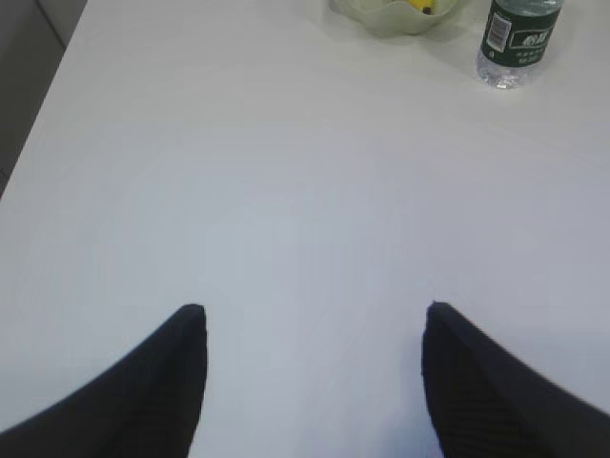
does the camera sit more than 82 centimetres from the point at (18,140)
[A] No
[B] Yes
[B] Yes
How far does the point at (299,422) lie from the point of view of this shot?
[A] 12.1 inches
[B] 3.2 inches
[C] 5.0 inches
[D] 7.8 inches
[A] 12.1 inches
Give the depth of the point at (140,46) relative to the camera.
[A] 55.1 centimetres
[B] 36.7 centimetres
[A] 55.1 centimetres
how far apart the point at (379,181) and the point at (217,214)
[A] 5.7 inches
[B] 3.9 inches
[A] 5.7 inches
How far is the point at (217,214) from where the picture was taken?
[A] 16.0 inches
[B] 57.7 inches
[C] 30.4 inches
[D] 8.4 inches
[A] 16.0 inches
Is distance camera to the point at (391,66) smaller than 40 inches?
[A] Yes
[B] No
[A] Yes
